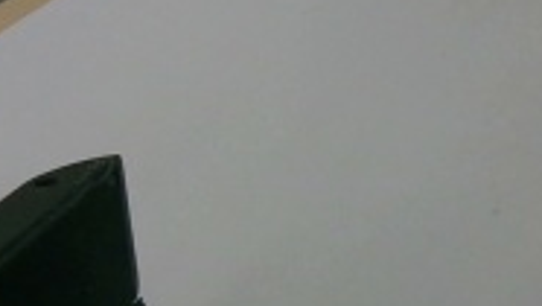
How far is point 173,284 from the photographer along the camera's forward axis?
0.248 m

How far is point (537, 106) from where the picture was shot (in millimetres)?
256

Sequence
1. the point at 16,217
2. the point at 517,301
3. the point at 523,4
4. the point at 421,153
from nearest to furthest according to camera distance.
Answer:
the point at 16,217
the point at 517,301
the point at 421,153
the point at 523,4

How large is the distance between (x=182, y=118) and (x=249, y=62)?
0.048 m

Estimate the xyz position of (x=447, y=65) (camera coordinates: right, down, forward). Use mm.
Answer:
(84, -42, 292)

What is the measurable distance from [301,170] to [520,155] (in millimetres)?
91

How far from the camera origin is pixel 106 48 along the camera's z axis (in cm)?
39.2

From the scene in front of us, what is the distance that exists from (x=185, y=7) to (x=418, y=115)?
190mm

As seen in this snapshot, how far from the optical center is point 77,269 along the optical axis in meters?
0.083

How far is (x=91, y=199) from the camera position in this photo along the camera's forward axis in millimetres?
86

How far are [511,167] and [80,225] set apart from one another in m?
0.193

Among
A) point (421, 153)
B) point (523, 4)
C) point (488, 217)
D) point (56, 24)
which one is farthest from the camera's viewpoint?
point (56, 24)

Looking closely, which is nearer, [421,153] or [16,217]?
[16,217]

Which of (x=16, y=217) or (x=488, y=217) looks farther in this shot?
(x=488, y=217)

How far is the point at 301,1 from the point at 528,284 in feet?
0.742

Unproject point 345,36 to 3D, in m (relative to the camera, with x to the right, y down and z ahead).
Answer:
(0.040, -0.062, 0.333)

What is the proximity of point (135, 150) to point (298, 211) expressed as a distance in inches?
3.82

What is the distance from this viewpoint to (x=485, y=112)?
26.3 cm

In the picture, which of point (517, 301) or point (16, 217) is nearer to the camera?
point (16, 217)

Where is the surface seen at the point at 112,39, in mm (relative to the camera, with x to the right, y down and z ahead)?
(-92, -68, 398)

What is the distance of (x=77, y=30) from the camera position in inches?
16.49

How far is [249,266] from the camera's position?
24.3cm

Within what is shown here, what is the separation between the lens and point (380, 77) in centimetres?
30.1
